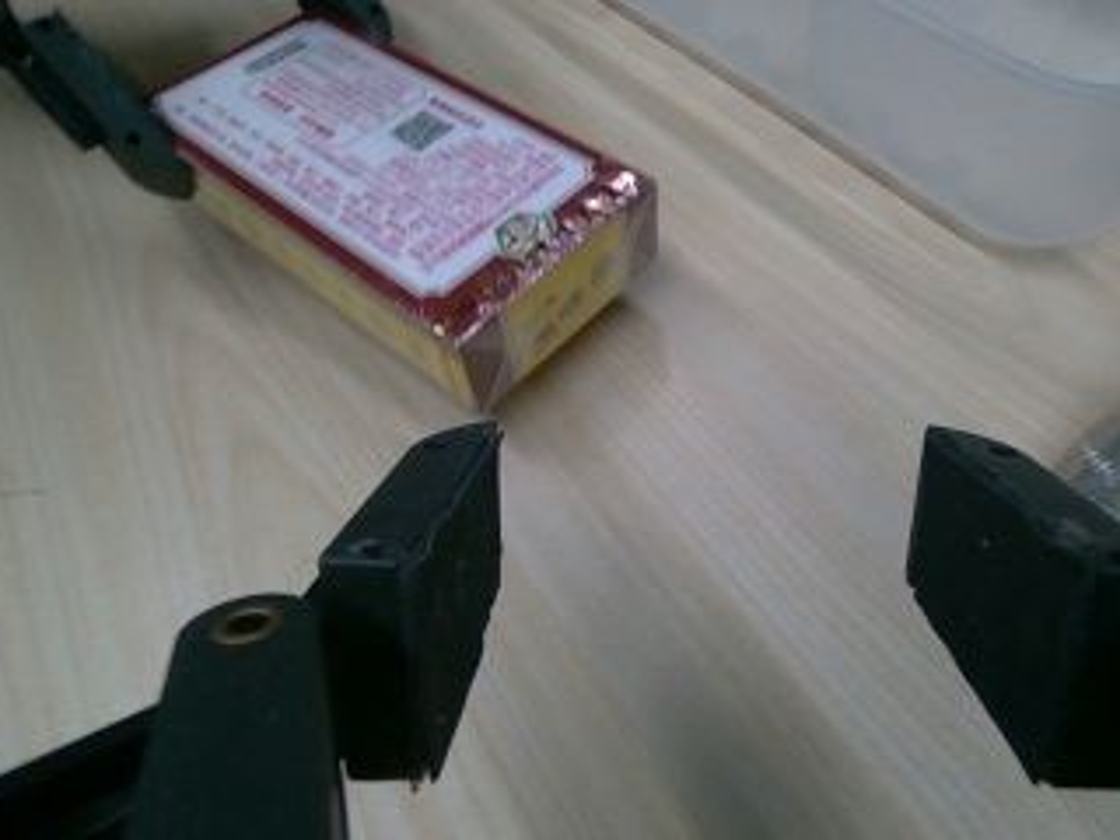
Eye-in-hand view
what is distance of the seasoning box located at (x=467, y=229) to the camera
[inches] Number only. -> 6
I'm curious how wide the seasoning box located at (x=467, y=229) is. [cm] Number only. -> 6
